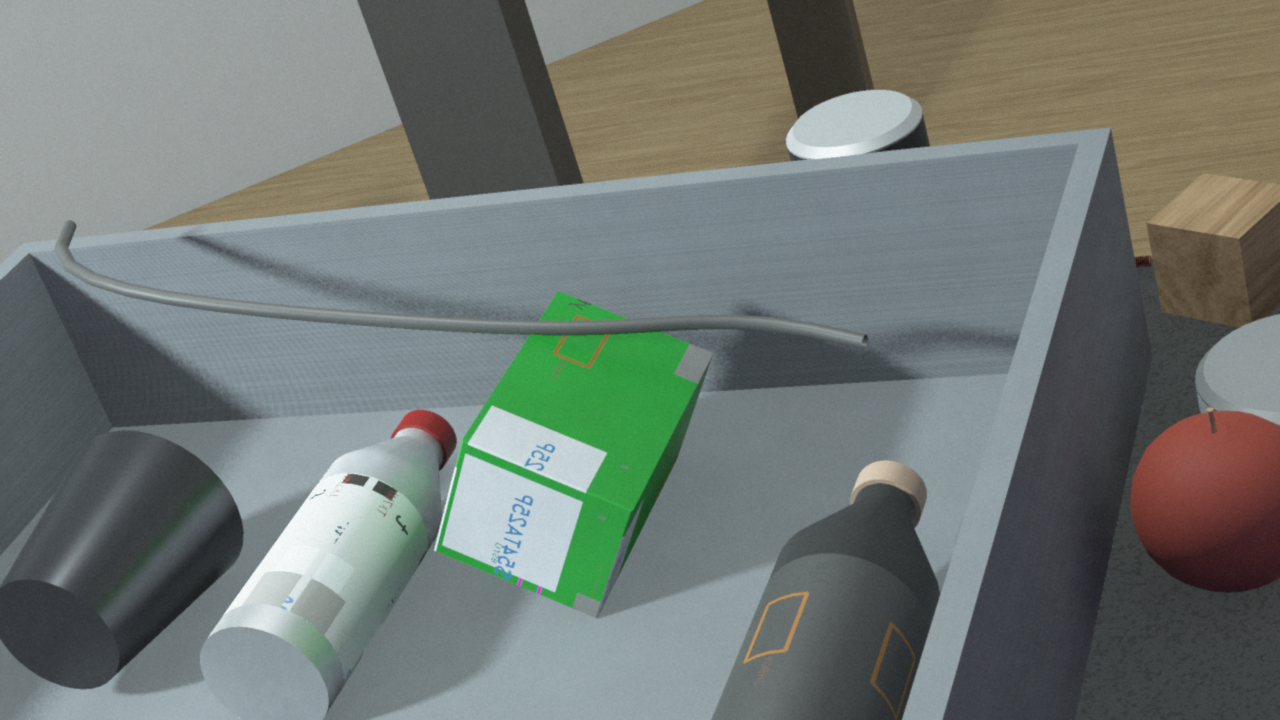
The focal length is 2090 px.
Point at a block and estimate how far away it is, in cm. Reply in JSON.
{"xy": [1219, 250], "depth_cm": 95.7}
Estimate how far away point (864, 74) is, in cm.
331.1
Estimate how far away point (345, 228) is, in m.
1.065
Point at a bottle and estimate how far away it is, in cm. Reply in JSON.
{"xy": [842, 612], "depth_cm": 76.4}
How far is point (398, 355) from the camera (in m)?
1.101
